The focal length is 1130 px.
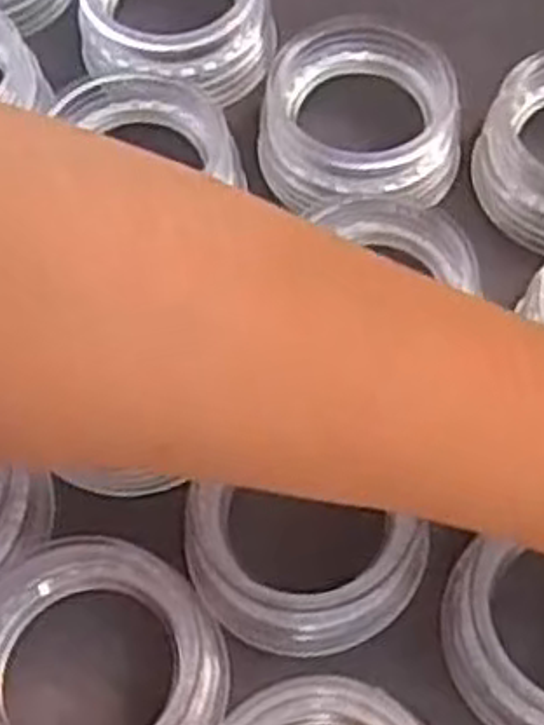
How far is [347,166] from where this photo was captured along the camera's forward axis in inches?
13.98

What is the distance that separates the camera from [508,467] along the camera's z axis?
0.245m

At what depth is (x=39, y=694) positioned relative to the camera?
1.030ft

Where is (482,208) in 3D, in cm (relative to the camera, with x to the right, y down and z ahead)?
(7.1, -5.2, 37.2)

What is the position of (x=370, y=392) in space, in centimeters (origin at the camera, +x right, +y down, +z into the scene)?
(2.1, 0.6, 24.2)

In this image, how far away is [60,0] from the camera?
0.413 metres

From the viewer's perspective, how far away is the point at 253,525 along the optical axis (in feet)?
1.047

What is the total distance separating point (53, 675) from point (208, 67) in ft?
0.644

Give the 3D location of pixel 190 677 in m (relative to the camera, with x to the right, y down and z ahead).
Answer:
(-0.020, 0.078, 0.292)

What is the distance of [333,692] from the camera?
283mm

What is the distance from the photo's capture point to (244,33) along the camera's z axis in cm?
38.2

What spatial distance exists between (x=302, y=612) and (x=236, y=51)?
0.625 ft

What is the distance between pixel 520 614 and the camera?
31.8 cm

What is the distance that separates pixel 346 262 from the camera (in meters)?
0.256
